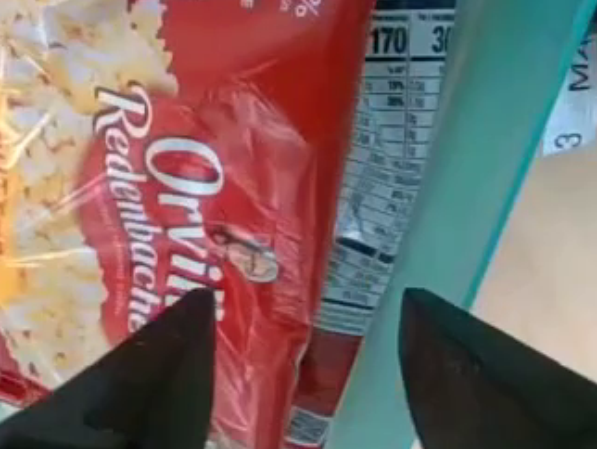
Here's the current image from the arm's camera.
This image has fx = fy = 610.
Question: remaining fingertip advance to the topmost @ column 156, row 119?
Answer: About 0.026 m.

Question: Measure the sideways offset of the topmost @ column 156, row 119 from the jaws.
Answer: Left: 0.031 m.

